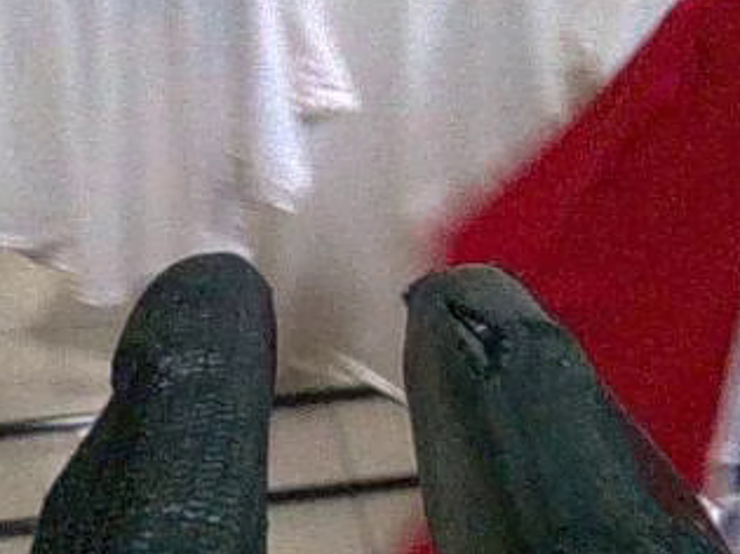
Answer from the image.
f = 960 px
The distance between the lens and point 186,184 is 71.8 cm.
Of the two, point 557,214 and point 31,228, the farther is point 31,228.
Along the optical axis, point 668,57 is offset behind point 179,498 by 25.9 cm.
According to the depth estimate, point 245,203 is 68.5 cm from the camera.
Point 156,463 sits 6.4 cm from the camera.
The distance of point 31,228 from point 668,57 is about 66.7 cm.
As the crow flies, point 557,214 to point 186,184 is 42.9 cm.
